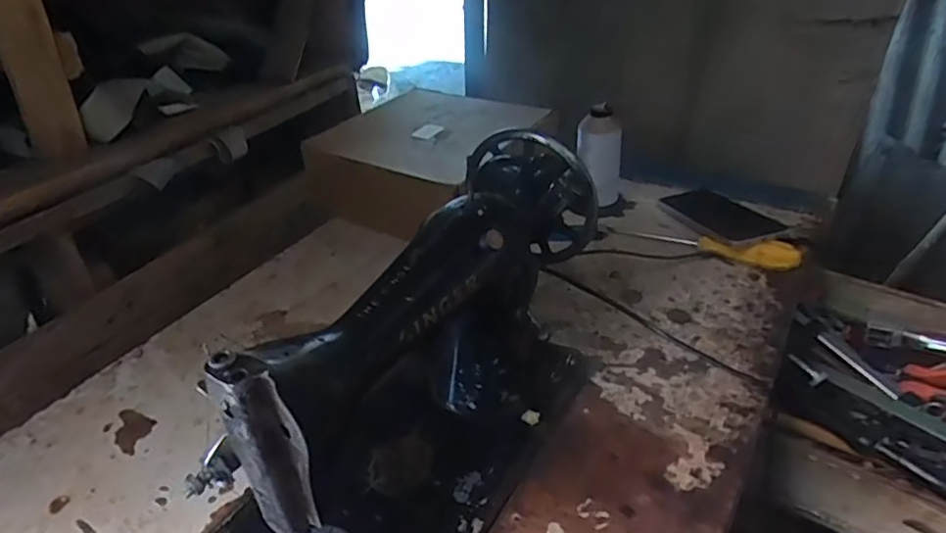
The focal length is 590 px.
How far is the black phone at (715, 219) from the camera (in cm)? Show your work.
Edge pixels: (658, 200), (789, 230)
Physical size across the line of sight ≈ 16.7 cm
Size in pixels = √((789 − 658)² + (230 − 200)²) = 134 px
Distance = focal length × physical size ÷ size in pixels = 590 × 16.7 ÷ 134 = 73.5 cm
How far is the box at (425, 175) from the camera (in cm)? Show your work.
Edge pixels: (334, 214), (552, 110)
Physical size across the line of sight ≈ 33.8 cm
Size in pixels = √((552 − 334)² + (214 − 110)²) = 242 px
Distance = focal length × physical size ÷ size in pixels = 590 × 33.8 ÷ 242 = 82.4 cm
